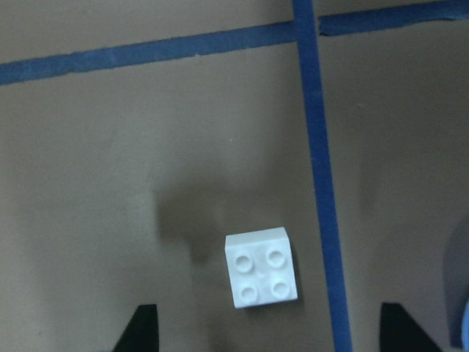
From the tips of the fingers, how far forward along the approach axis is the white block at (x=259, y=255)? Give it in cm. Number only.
1.4
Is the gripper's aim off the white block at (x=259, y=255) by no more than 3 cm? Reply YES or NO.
YES.
